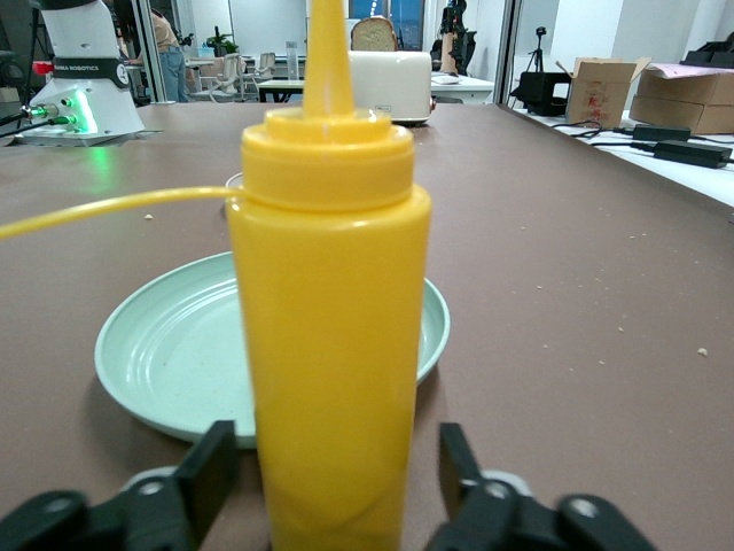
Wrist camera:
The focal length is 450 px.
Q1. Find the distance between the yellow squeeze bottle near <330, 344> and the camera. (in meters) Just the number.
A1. 0.092

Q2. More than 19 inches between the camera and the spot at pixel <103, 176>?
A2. yes

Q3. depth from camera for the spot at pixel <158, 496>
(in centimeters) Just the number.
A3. 10.7

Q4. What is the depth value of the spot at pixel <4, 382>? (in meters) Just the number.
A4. 0.245

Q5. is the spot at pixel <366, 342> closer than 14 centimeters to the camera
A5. yes

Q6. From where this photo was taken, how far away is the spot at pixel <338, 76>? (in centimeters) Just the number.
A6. 8.6

